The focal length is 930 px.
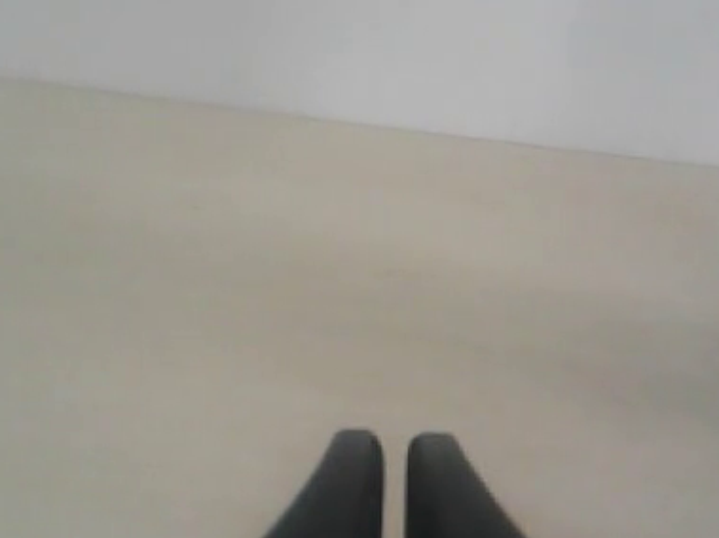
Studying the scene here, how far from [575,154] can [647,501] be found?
345 mm

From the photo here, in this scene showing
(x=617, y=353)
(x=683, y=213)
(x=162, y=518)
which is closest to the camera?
(x=162, y=518)

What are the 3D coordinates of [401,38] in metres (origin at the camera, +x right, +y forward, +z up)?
(0.030, 0.666, 0.164)

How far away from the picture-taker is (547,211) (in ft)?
1.917

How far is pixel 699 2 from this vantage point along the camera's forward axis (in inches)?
23.90

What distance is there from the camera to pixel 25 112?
2.298 ft

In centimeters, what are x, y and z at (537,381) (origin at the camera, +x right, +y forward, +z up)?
(8.4, 43.6, -5.3)

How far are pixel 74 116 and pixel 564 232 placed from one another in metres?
0.367

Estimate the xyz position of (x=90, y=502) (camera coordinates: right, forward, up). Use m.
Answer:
(-0.104, 0.368, -0.091)

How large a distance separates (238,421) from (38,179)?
0.909 ft

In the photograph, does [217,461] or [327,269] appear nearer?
[217,461]

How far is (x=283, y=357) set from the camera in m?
0.449

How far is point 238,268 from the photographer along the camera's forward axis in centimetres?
51.9

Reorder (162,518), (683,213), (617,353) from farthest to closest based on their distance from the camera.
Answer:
(683,213)
(617,353)
(162,518)

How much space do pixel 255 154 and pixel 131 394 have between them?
26.5cm

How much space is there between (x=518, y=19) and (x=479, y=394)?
0.318 metres

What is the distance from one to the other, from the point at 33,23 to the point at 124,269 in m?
0.302

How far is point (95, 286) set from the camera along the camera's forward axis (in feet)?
1.641

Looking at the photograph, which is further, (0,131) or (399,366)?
(0,131)

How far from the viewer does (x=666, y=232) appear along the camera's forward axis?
565mm

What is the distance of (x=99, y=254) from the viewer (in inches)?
20.81

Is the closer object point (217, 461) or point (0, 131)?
point (217, 461)

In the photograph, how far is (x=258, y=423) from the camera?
16.08 inches
